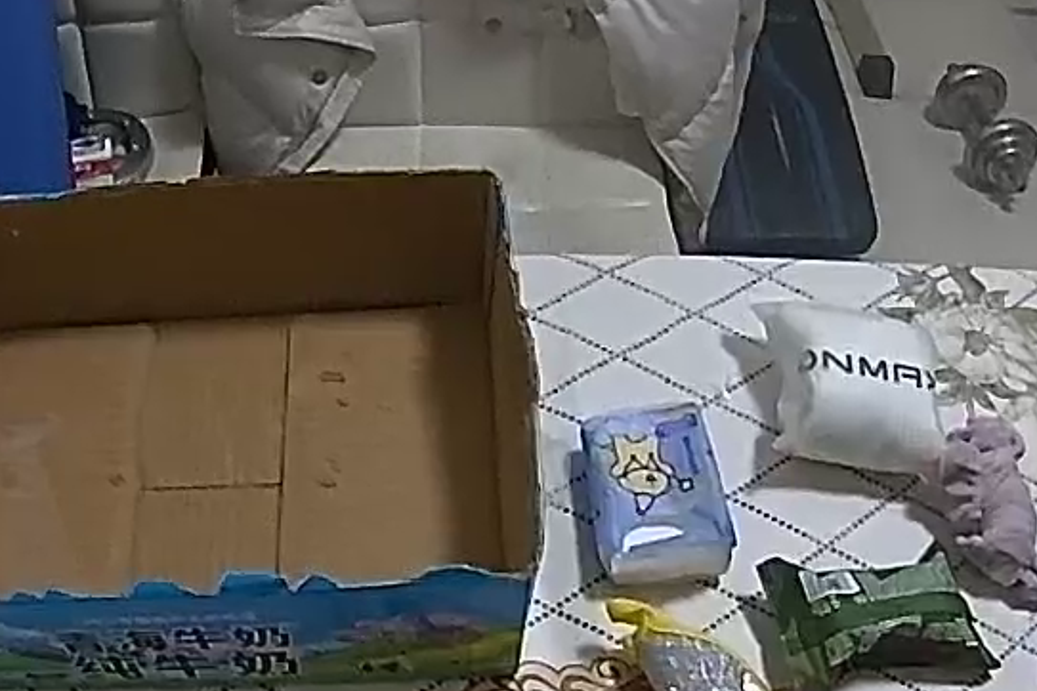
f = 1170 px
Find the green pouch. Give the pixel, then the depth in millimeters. 873,632, 558 millimeters
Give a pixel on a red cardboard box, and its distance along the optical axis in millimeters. I don't see any red cardboard box in this image.
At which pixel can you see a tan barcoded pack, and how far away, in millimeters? I can't see the tan barcoded pack here.
